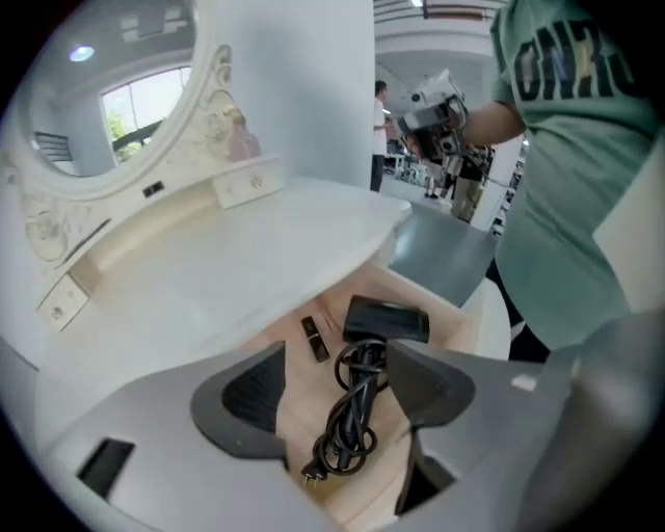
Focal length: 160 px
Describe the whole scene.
A grey gripper with dark jaws reaches over an open drawer in a white dressing table with an ornate mirror. Inside the drawer are a black object with a coiled cord and a small dark item. A person in a green shirt stands to the right holding a device, and other people are in the background.
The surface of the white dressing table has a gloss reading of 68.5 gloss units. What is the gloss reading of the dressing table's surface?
The gloss reading of the dressing table's surface is 68.5 gloss units.
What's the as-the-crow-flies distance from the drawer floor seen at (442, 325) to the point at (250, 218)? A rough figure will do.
39 cm
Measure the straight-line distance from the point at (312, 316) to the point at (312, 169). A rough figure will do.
58 cm
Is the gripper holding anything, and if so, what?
It doesn't look like it's gripping anything yet, though a black object with a cord lies between its jaws.
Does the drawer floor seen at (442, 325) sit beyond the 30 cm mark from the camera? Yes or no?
no
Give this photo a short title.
Gripper at a white vanity
